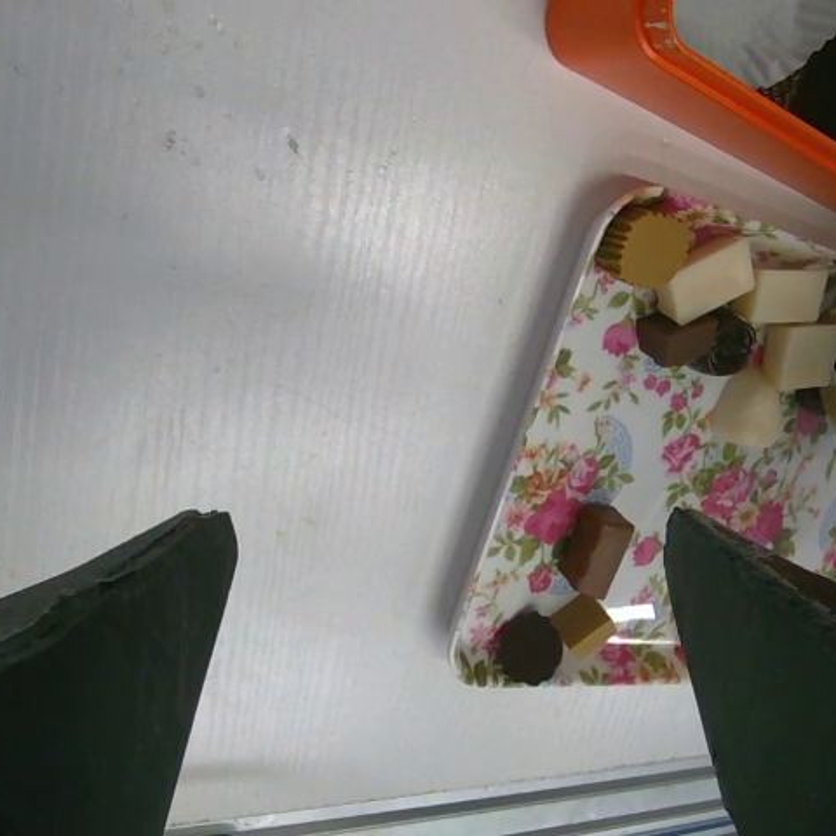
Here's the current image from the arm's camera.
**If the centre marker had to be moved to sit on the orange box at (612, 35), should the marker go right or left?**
right

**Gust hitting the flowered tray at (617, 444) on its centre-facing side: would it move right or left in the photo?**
right

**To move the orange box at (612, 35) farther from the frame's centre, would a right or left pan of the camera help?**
left

